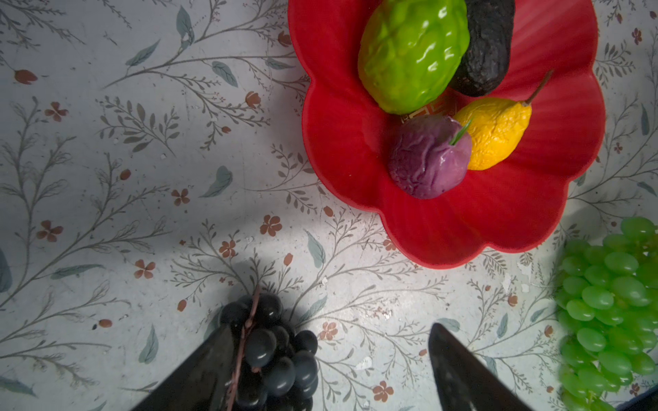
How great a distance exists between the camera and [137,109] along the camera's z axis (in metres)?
0.165

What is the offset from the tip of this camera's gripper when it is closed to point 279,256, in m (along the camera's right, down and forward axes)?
(-0.039, -0.012, 0.092)

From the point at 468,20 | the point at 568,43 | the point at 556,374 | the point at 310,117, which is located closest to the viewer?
the point at 310,117

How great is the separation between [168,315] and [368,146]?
198 millimetres

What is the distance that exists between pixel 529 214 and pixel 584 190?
133 mm

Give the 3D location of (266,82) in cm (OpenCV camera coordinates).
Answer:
(-5.0, -9.1, 18.3)

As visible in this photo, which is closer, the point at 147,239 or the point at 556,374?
the point at 147,239

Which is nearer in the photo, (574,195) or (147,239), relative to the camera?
(147,239)

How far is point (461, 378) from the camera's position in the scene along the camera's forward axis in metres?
0.071

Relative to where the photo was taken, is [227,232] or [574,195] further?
[574,195]

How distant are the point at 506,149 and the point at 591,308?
6.77 inches

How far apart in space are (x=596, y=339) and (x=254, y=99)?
36.1cm

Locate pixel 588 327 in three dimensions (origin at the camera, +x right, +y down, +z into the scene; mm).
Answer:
(244, 107, 216)

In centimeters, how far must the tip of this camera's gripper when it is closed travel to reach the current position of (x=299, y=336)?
8.6

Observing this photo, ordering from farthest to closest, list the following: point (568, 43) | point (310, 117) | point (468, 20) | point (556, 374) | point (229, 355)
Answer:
1. point (556, 374)
2. point (568, 43)
3. point (468, 20)
4. point (310, 117)
5. point (229, 355)

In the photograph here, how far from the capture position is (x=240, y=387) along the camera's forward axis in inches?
5.15

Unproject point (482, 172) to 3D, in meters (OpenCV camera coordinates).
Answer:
(0.143, -0.029, 0.216)

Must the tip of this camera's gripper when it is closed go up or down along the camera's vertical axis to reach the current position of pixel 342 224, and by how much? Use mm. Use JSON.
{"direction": "up", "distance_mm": 36}

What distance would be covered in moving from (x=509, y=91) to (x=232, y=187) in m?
0.261

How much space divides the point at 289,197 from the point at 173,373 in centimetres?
13.1

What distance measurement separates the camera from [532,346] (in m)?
0.237

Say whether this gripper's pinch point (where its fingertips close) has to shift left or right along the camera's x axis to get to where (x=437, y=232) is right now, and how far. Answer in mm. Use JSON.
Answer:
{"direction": "right", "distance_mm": 85}

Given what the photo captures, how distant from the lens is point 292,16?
0.136m

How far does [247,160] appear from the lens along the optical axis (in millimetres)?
181

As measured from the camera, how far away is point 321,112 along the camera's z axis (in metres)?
0.152

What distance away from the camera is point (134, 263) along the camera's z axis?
0.166 metres

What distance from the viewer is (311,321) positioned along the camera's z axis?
0.628ft
